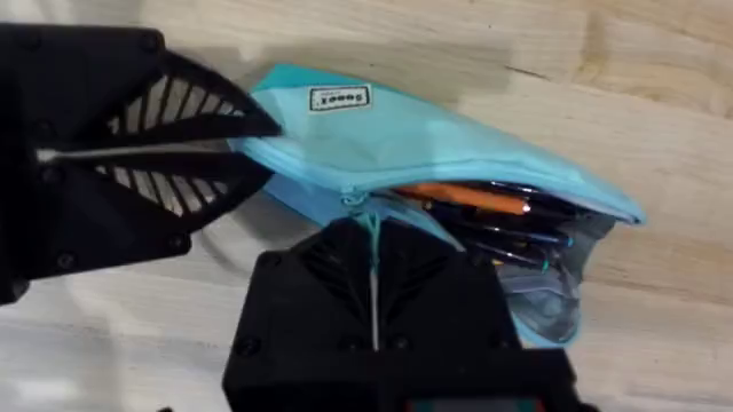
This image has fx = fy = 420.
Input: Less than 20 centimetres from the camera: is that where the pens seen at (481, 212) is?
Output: No.
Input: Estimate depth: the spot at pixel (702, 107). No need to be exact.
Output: Its depth is about 29 centimetres.
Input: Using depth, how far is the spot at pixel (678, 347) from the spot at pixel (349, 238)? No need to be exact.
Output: I get 32 centimetres.
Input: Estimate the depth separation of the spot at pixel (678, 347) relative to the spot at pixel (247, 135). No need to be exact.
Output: Around 15 centimetres, I think.
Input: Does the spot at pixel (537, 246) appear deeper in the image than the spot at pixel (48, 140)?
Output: Yes.
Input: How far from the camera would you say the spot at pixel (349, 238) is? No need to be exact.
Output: 18 centimetres, roughly.
